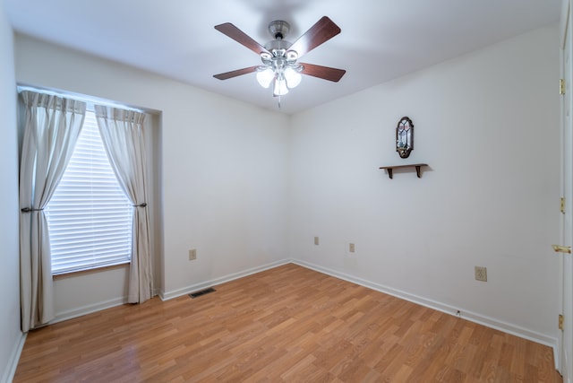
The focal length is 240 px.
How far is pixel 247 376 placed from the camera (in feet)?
5.20

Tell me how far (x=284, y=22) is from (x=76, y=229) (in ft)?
8.55

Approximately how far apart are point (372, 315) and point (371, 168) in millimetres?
1613

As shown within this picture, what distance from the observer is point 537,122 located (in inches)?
75.2

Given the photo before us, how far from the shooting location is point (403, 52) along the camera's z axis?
2.21 metres

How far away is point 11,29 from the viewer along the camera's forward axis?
5.93 ft

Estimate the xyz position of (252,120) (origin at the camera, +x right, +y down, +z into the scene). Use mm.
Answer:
(-485, -1023, 3529)

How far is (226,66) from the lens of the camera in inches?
95.1

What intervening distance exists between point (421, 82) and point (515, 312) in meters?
2.23

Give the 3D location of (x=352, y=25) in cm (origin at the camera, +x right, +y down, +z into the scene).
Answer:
(50, -125, 184)

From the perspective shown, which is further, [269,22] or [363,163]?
[363,163]

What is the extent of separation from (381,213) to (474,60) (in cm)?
169

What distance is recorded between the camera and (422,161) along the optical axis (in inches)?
100

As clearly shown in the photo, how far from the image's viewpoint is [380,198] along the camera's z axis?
2.88 m

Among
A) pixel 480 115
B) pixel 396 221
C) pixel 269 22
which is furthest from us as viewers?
pixel 396 221

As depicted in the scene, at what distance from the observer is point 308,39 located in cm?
155

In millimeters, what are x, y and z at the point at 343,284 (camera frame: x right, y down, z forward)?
(713, 1168, 3062)

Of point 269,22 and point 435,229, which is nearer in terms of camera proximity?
point 269,22

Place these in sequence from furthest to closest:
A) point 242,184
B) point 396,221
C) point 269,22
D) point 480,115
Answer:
point 242,184 > point 396,221 > point 480,115 > point 269,22

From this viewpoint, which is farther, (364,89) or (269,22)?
(364,89)

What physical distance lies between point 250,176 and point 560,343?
3.29 meters

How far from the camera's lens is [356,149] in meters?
3.12

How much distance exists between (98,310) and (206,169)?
180 cm
